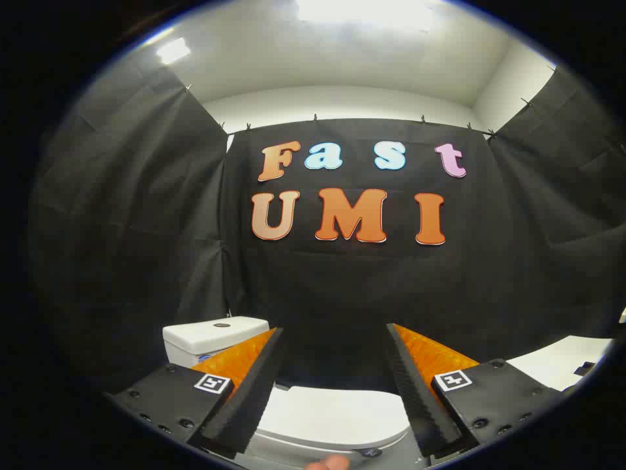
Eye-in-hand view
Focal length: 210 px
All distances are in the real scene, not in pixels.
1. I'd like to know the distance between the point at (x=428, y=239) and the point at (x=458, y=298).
Around 0.422 m
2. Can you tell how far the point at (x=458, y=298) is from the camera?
Around 0.921 m
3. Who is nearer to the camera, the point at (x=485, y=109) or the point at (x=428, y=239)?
The point at (x=428, y=239)
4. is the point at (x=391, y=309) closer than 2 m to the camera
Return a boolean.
True
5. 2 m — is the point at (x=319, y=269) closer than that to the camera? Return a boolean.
True
